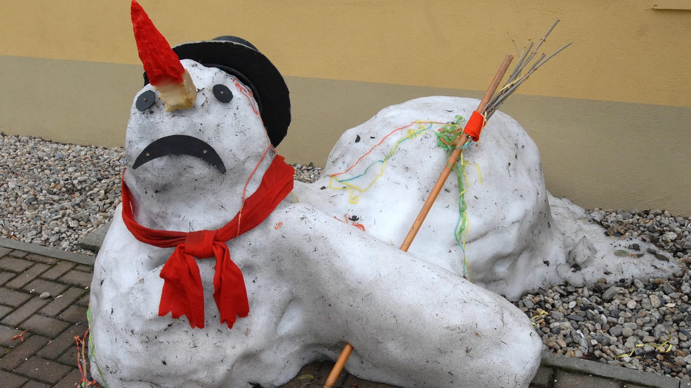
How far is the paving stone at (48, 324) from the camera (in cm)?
374.8
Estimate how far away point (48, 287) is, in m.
4.148
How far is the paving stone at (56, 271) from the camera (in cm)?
434.8
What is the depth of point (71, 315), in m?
3.840
